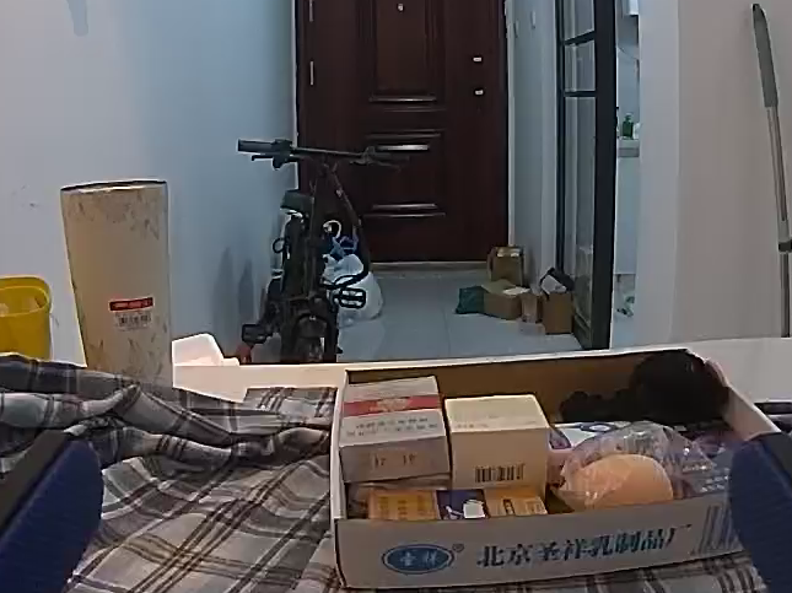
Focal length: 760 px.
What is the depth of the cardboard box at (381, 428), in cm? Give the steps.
Real size ≈ 5.7 cm
Opposite edges: (337, 432), (445, 424)
Size in the image = √((445 − 337)² + (432 − 424)²) = 108 px
Depth = focal length × real size / size in the image = 760 × 5.7 / 108 = 40.1 cm
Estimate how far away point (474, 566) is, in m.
0.315
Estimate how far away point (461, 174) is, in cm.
434.7
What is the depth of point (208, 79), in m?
2.397
